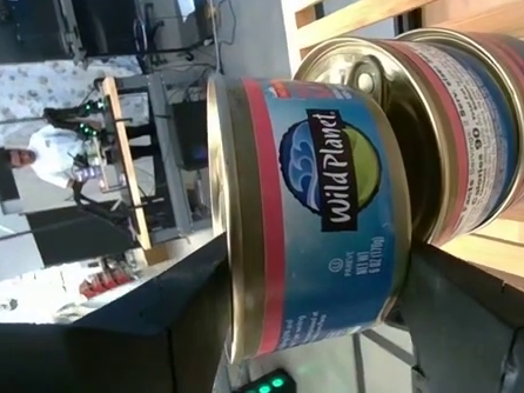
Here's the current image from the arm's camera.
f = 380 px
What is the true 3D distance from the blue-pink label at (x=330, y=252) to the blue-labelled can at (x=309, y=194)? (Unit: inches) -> approx. 0.5 inches
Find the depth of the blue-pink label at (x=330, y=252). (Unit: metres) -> approx. 0.085 metres
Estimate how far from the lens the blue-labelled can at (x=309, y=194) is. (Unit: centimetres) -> approx. 8.3 centimetres
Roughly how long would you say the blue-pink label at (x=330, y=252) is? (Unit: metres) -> approx. 0.065 metres
